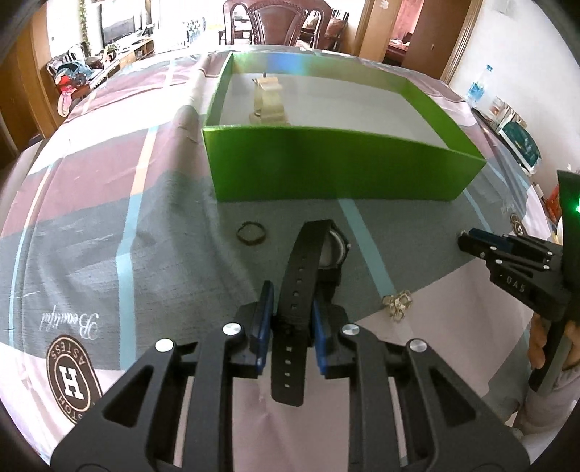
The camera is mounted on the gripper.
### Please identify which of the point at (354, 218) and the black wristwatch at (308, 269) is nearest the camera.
The black wristwatch at (308, 269).

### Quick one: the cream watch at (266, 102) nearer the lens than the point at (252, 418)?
no

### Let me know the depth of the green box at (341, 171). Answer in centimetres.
It's about 16.4 cm away.

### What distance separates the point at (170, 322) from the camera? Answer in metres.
Estimated at 0.123 m.

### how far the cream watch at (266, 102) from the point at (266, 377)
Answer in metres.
Just about 0.224 m.

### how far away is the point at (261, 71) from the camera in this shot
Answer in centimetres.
Its depth is about 24.6 cm.

